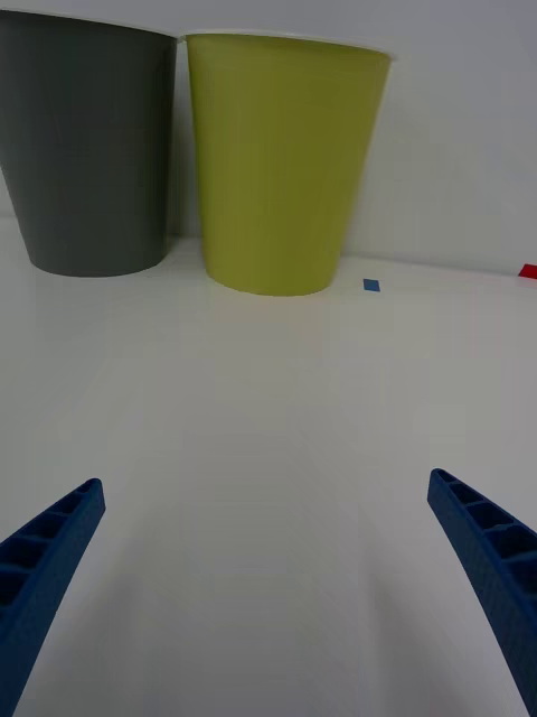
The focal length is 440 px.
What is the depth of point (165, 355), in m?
0.354
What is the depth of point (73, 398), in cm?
29.8
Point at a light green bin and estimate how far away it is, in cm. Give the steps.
Location: (281, 163)
Edges: (268, 295), (289, 38)
Span in the image = sqrt((289 - 268)^2 + (295 - 38)^2) = 258 px
Physical span ≈ 22.7 cm
Depth = focal length * physical span / span in the image = 440 * 22.7 / 258 = 38.7 cm
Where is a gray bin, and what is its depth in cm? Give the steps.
Location: (88, 147)
Edges: (76, 275), (89, 21)
Span in the image = sqrt((89 - 76)^2 + (275 - 21)^2) = 254 px
Physical span ≈ 22.8 cm
Depth = focal length * physical span / span in the image = 440 * 22.8 / 254 = 39.5 cm
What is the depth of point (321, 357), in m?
0.375
